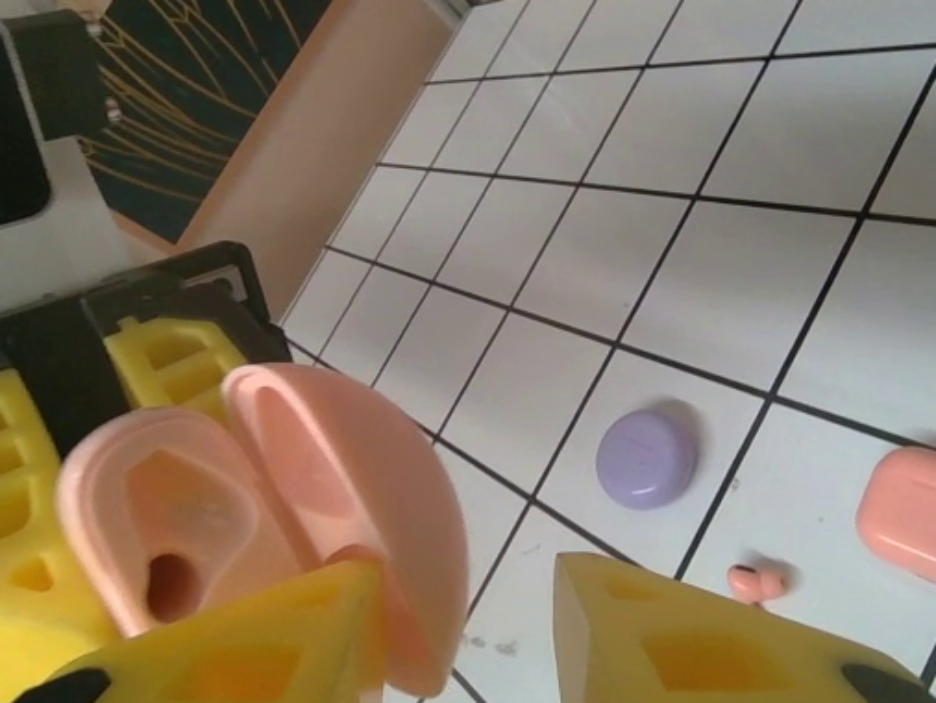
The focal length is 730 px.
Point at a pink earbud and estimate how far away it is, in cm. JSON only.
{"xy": [761, 583], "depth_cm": 29.5}
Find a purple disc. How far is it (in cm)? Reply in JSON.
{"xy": [646, 459], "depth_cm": 34.8}
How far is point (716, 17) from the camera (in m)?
0.492
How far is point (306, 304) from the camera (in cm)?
71.8
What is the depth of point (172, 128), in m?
0.706
